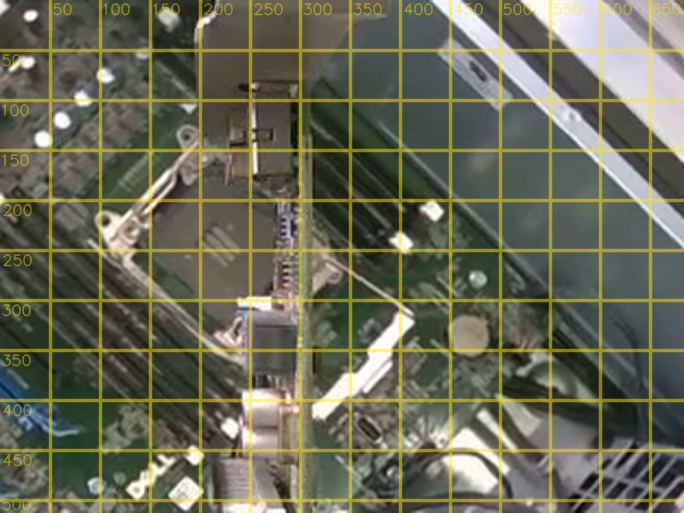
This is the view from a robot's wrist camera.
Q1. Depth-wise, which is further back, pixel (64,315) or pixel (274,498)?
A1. Pixel (64,315)

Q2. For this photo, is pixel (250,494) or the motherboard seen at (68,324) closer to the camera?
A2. Pixel (250,494)

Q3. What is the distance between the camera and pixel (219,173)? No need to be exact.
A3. 16 in

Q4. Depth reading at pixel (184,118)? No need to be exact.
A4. 16 in

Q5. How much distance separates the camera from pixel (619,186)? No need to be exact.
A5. 11 in

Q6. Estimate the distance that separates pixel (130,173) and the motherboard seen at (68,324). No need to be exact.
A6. 3 in

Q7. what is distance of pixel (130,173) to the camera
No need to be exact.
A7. 16 in

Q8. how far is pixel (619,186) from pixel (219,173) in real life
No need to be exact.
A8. 8 in

